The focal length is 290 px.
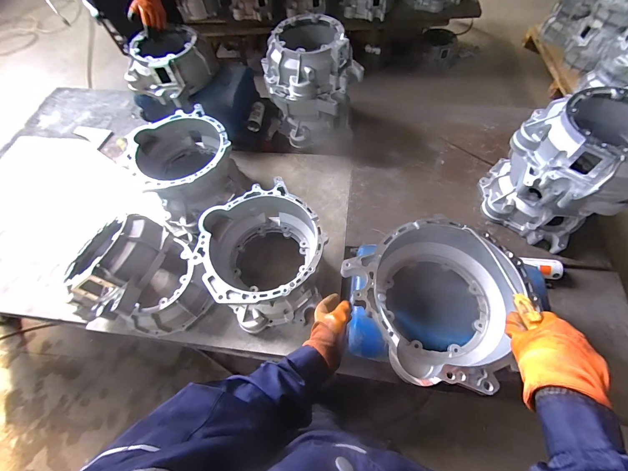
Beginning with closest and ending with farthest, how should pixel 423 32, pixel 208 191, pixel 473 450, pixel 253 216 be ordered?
pixel 253 216 < pixel 208 191 < pixel 473 450 < pixel 423 32

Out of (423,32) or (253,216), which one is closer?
(253,216)

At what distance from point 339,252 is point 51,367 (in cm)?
142.4

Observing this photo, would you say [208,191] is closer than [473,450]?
Yes

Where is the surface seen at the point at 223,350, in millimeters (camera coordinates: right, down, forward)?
(-276, 352, 901)

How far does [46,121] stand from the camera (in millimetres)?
1401

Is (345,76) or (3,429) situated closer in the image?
(345,76)

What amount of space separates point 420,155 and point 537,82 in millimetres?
1757

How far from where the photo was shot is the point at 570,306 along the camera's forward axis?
921 millimetres

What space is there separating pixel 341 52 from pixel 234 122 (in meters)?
0.502

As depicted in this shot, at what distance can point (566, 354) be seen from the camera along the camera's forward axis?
328 mm

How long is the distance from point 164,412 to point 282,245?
0.745 metres

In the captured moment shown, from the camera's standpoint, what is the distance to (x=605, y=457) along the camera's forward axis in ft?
0.834

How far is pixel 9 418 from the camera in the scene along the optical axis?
1244 mm

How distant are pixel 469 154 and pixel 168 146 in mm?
1198

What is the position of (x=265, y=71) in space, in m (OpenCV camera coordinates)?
(-0.184, -0.624, 1.122)

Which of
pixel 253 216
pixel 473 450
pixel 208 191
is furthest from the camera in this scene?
pixel 473 450

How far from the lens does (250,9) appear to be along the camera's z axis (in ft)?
6.284

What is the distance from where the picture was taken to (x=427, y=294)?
2.407ft

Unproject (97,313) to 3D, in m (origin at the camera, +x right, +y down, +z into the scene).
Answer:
(-0.586, 0.211, 0.798)

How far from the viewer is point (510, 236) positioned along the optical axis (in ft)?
3.421

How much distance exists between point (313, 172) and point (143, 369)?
1.155 meters

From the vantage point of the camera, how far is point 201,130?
1.123 meters
